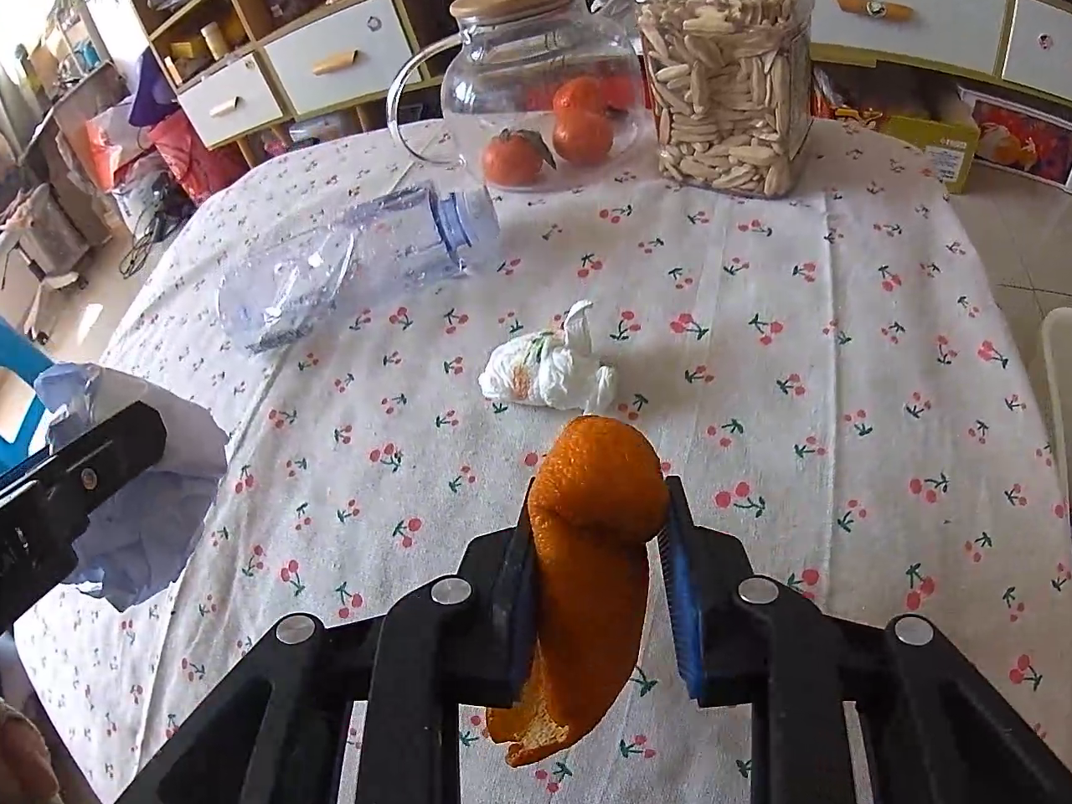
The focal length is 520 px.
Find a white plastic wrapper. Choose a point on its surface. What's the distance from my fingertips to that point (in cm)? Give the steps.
Where the fingertips would meet: pixel (613, 510), depth ≈ 12.9 cm
White plastic wrapper: pixel (549, 367), depth ≈ 20.8 cm
Ahead = object depth − fingertip depth = 20.8 − 12.9 = 7.9 cm
Right of the fingertips ≈ -2.5 cm
Down from the fingertips ≈ -3.7 cm
Distance = √(ahead² + right² + down²) = √(7.9² + (-2.5)² + (-3.7)²) = 9.1 cm
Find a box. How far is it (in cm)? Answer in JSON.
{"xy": [1024, 140], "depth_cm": 67.9}
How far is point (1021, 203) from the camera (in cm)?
69.4
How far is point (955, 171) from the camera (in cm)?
68.7
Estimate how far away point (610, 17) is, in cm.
29.1
